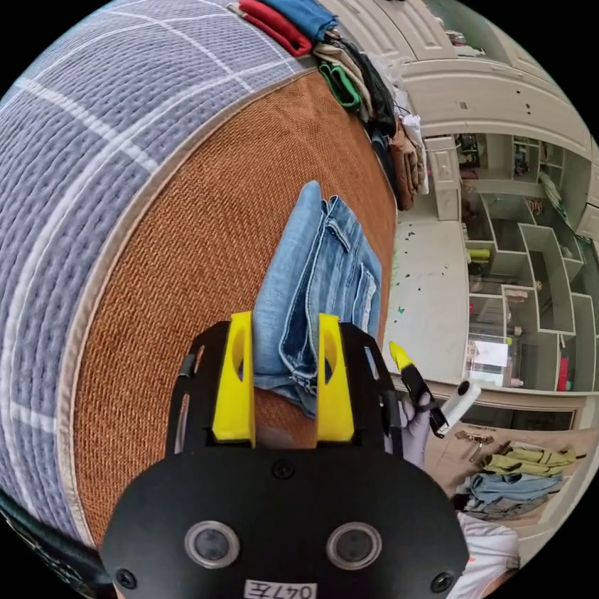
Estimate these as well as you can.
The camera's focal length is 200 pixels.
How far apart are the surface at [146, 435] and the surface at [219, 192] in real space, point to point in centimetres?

23.9cm

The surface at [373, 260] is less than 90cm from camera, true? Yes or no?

Yes

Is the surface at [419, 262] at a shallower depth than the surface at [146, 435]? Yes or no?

No

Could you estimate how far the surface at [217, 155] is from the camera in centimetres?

17.4cm

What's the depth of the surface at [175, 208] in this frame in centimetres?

14.6cm

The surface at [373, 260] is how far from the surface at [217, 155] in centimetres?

33.8cm

